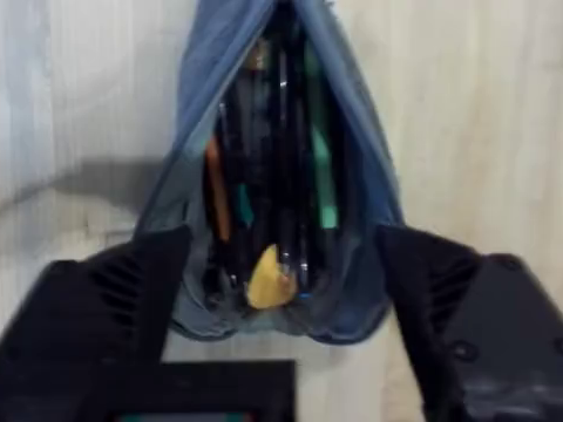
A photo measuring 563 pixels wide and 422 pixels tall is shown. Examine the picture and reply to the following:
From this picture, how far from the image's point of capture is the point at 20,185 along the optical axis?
0.828ft

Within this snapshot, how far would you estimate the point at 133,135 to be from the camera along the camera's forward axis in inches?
10.35

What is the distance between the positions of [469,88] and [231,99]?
0.598 feet

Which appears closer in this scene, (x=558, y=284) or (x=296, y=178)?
(x=296, y=178)

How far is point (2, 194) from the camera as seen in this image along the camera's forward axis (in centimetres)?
25.1

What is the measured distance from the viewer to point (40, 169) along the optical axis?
0.832 feet

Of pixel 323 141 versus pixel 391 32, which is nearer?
pixel 323 141

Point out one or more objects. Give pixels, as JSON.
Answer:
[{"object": "bag", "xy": [352, 176]}]

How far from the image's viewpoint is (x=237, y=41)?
183mm

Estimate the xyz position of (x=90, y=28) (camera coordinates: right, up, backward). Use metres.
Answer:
(-0.111, 0.106, -0.247)

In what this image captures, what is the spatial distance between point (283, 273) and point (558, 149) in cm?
24.9

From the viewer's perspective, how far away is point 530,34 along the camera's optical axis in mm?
318

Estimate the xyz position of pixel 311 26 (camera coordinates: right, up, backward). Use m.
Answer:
(0.014, 0.086, -0.198)

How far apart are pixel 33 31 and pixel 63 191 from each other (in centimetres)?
9.2

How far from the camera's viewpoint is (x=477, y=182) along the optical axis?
1.077 feet

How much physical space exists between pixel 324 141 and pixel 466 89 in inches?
5.67

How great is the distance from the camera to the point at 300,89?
0.782 feet

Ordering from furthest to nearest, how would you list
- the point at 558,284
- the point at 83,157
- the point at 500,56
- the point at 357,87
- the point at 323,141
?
the point at 558,284, the point at 500,56, the point at 83,157, the point at 323,141, the point at 357,87
